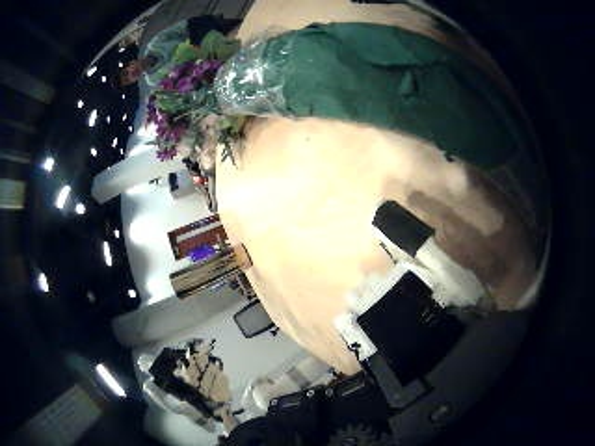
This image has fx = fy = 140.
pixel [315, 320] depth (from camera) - 9.4 inches.
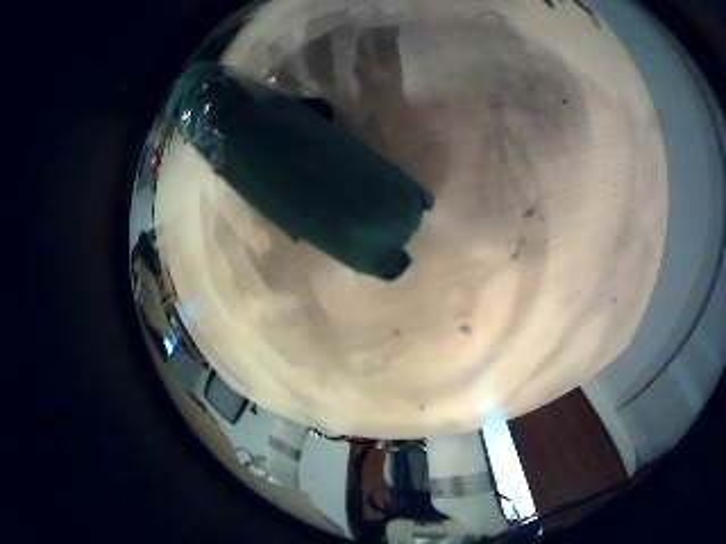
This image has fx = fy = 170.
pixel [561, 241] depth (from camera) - 2.8 inches.
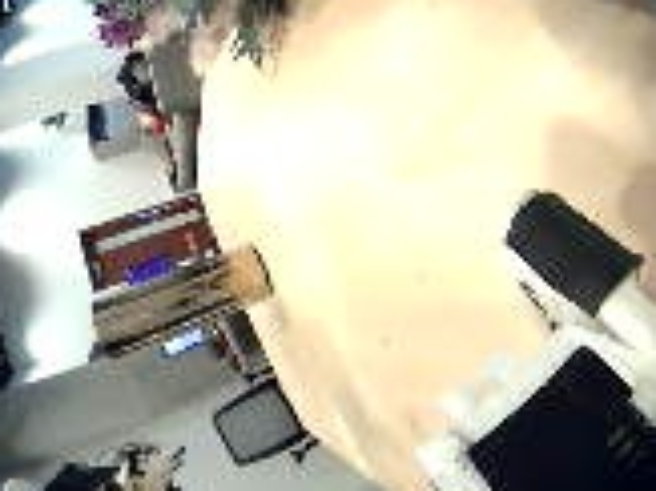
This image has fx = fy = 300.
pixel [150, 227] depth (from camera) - 160.0 inches.
